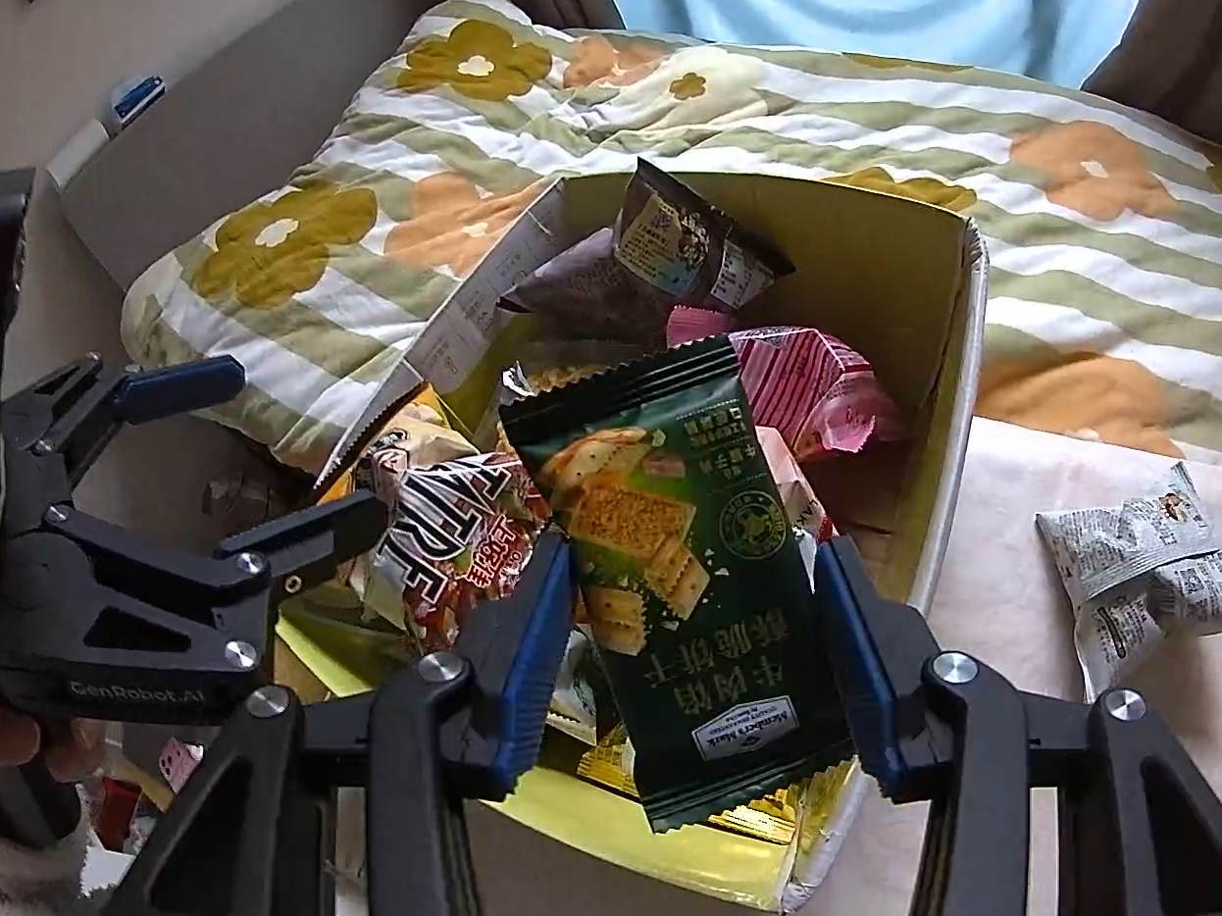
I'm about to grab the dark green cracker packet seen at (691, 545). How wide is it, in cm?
approximately 4.6 centimeters
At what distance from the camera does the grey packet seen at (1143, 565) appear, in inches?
approximately 9.3 inches
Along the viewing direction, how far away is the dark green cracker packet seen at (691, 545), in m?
approximately 0.122 meters
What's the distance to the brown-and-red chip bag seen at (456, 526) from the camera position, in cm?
approximately 19.2 centimeters
